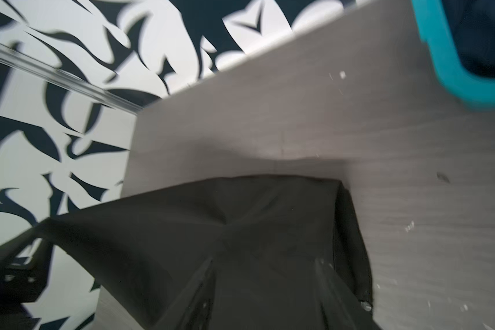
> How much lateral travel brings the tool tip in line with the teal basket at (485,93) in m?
right by 0.145
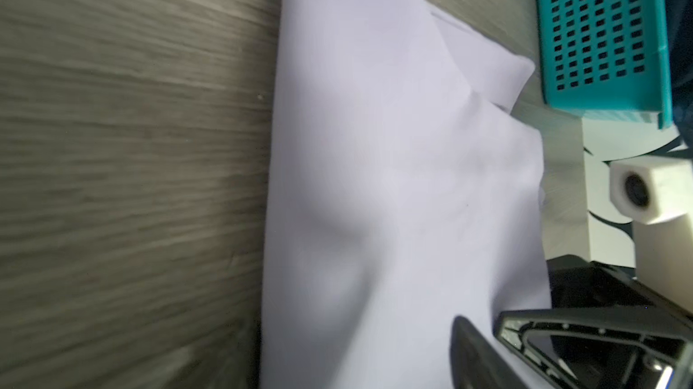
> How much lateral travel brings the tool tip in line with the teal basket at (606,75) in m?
right by 0.270
